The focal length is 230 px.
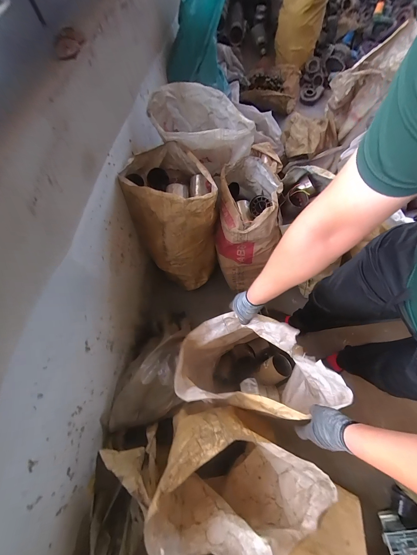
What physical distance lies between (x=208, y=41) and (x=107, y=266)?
1229mm

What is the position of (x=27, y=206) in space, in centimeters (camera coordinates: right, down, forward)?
(-42.4, -16.2, 57.2)

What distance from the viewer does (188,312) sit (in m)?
1.278

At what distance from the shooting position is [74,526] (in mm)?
782

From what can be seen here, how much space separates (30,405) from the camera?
23.27 inches

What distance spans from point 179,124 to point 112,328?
974 mm

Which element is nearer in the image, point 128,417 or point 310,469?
point 310,469

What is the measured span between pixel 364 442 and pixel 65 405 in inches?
31.76

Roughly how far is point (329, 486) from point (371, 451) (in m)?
0.345

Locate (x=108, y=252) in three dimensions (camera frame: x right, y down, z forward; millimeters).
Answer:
(-373, -90, 889)

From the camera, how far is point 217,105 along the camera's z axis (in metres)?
1.043

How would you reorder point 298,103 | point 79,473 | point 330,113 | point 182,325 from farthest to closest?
point 298,103, point 330,113, point 182,325, point 79,473

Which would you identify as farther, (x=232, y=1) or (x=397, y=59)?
(x=232, y=1)

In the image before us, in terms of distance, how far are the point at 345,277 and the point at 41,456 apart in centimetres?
102.0

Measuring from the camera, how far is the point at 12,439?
55.8cm

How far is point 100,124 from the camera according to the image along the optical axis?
3.532ft

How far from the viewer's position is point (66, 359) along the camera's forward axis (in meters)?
0.697

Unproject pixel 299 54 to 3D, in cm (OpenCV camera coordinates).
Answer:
(75.8, -182.0, 196.3)

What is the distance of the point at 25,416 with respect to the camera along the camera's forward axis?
579 millimetres

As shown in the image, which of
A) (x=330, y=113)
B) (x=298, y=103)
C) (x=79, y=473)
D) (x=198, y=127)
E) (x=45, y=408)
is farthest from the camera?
(x=298, y=103)

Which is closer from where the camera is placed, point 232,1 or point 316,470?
point 316,470

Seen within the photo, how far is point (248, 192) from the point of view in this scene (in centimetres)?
113.0

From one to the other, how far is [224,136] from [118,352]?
3.213 ft
